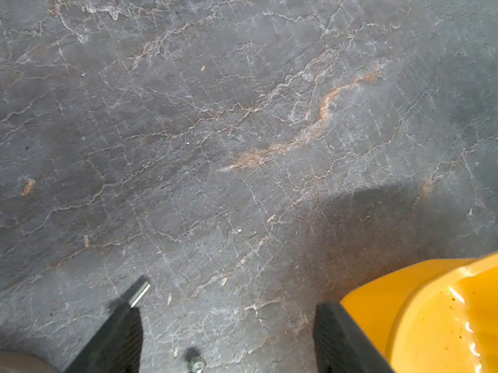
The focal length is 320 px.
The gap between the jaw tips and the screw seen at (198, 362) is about 4 in.
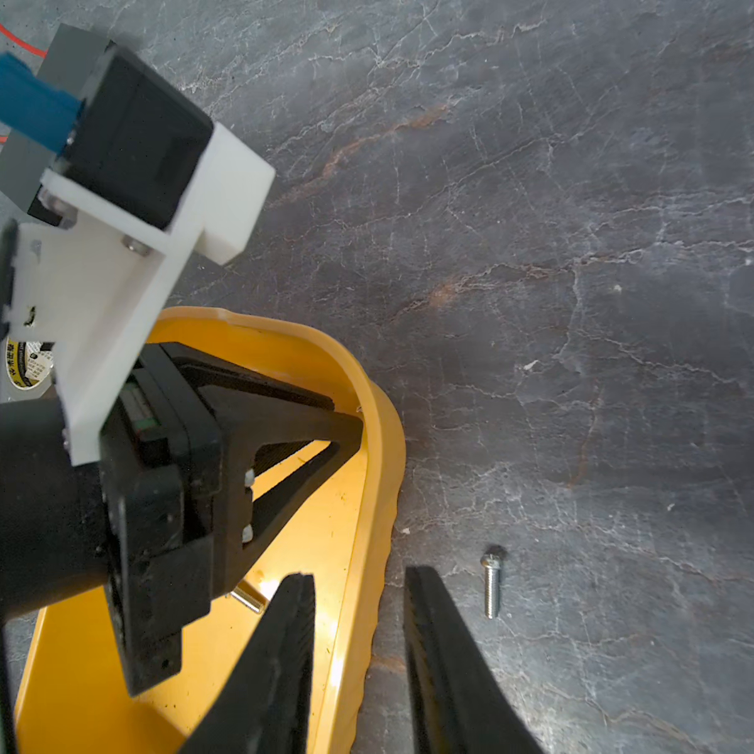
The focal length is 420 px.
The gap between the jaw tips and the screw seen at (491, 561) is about 4 in.
